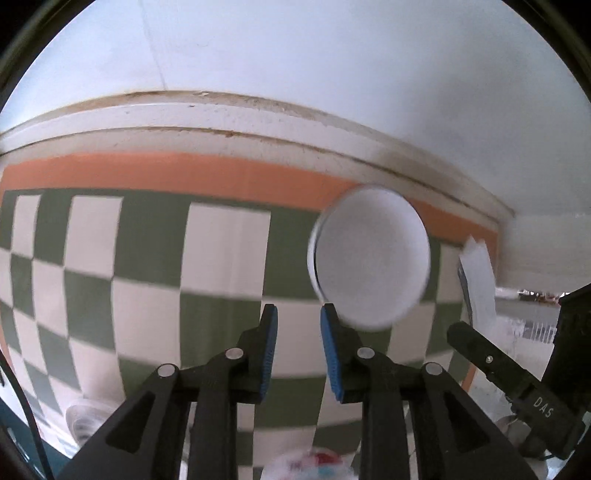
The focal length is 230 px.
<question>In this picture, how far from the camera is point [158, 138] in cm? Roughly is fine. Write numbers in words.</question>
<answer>Eighteen centimetres</answer>
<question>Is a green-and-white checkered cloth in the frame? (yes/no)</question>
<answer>Yes</answer>
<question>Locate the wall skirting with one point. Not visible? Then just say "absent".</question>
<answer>[258, 122]</answer>
